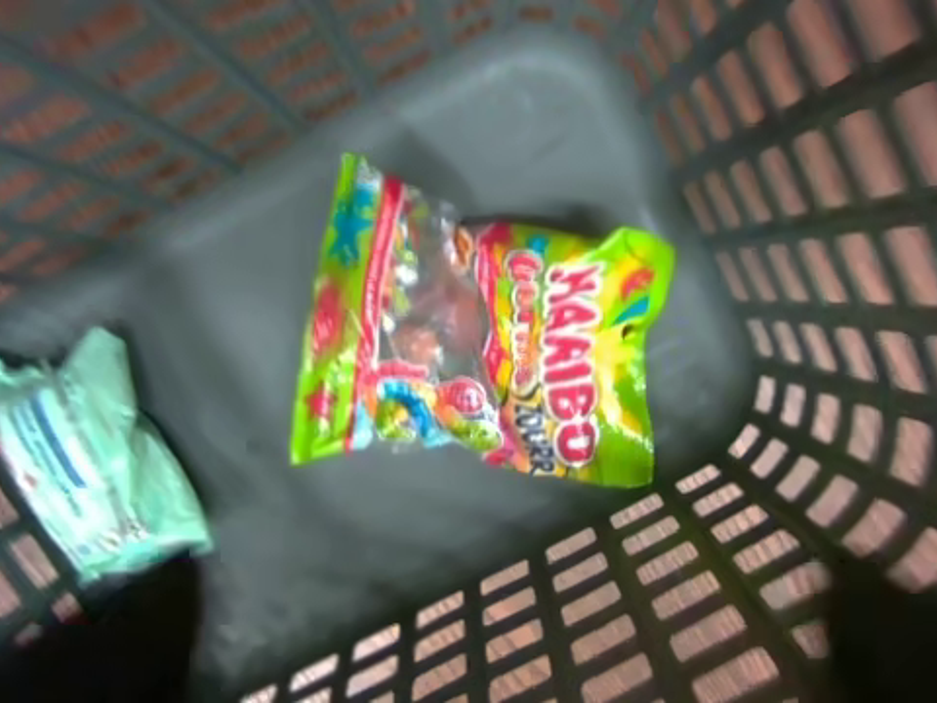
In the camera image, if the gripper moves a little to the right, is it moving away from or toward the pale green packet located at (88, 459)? away from
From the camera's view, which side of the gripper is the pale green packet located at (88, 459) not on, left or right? right
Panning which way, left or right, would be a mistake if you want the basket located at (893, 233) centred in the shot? left
